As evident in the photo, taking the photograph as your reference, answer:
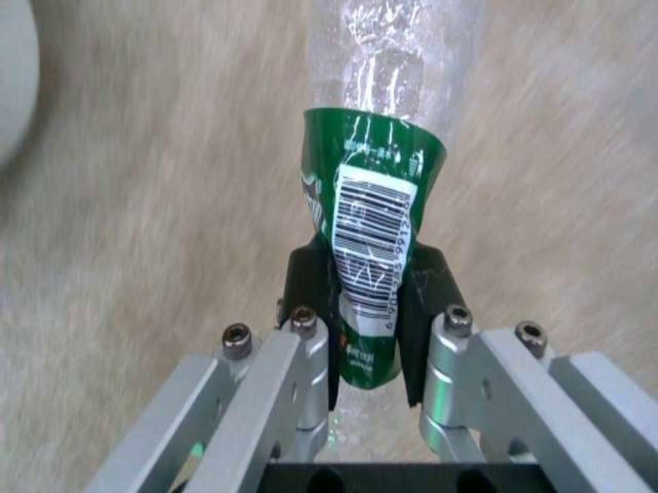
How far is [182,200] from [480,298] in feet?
1.131

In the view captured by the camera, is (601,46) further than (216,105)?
Yes

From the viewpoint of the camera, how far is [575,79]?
444mm

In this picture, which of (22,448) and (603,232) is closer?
(22,448)

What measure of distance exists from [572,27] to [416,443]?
46.5 cm

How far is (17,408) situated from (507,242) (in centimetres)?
52.9

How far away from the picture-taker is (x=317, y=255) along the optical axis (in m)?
0.110

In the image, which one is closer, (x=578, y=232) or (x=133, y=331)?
(x=133, y=331)

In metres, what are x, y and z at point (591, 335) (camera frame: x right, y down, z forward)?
(0.306, 0.076, 0.387)

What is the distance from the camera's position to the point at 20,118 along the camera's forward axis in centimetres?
36.6

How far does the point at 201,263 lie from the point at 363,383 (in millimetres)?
289

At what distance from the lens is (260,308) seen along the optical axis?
357 millimetres

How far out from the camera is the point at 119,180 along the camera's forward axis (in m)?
0.365

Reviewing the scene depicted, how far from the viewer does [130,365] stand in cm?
33.5

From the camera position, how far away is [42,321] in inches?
13.16

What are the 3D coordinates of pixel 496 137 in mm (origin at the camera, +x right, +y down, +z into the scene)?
(210, -104, 419)

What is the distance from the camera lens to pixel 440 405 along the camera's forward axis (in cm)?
9.2
